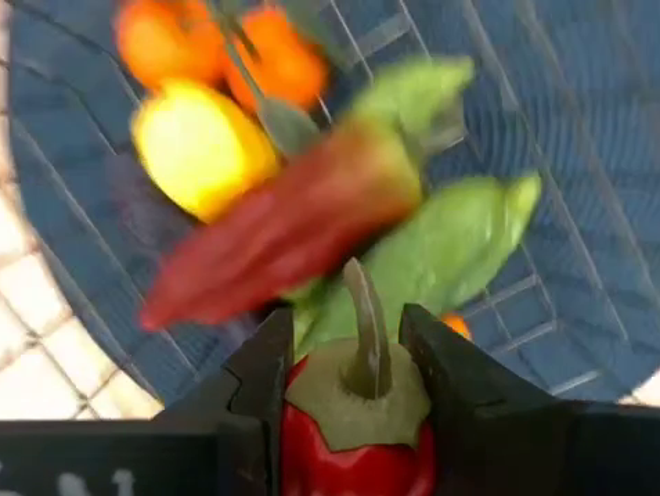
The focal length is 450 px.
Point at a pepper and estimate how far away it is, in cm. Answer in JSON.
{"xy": [284, 236], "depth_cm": 17.6}
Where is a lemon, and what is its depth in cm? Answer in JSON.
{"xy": [208, 154], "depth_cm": 18.2}
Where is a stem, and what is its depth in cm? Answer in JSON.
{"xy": [364, 374], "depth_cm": 7.9}
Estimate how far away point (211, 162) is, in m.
0.183
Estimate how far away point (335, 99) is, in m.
0.217
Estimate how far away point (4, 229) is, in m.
0.247
